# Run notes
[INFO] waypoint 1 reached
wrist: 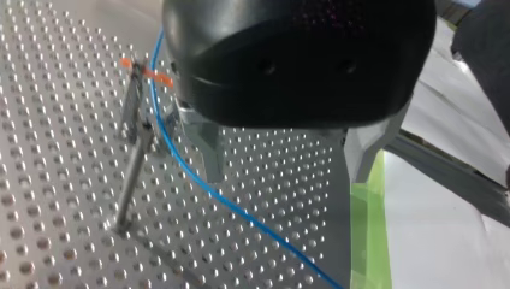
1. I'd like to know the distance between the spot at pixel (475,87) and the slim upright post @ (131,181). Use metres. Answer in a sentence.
The distance is about 0.869 meters.
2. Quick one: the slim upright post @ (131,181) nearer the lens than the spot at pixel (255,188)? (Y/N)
Y.
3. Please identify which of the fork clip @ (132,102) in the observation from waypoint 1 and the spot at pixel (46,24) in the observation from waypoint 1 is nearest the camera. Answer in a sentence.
I'd say the fork clip @ (132,102) in the observation from waypoint 1.
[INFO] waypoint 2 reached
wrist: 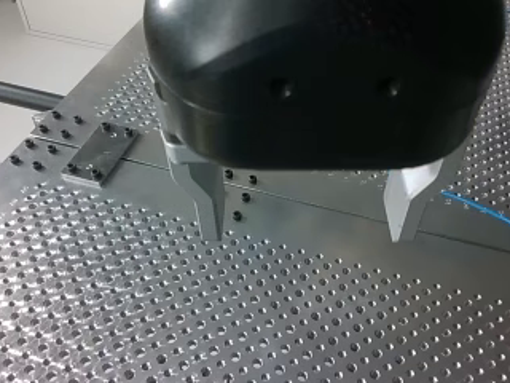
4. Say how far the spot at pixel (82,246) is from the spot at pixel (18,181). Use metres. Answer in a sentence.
It comes to 0.127 meters.
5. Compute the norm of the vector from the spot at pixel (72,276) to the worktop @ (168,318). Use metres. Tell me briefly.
Close to 0.105 meters.
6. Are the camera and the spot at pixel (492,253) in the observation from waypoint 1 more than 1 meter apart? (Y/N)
N.
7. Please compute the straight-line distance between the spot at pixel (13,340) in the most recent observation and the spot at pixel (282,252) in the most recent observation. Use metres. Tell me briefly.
0.258 meters
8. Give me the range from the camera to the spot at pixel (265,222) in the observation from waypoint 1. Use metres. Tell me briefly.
Maybe 0.370 meters.
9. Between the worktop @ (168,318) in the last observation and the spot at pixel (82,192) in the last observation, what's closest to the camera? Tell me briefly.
The worktop @ (168,318) in the last observation, I think.
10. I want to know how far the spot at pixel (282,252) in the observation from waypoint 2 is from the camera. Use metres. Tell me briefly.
Close to 0.501 meters.
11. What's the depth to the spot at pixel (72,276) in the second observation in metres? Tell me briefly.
0.471 meters or so.
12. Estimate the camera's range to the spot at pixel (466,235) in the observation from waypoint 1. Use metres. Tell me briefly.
Roughly 0.493 meters from the viewpoint.
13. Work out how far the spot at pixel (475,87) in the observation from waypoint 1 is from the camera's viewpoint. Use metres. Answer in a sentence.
The camera is 0.863 meters from the spot at pixel (475,87) in the observation from waypoint 1.
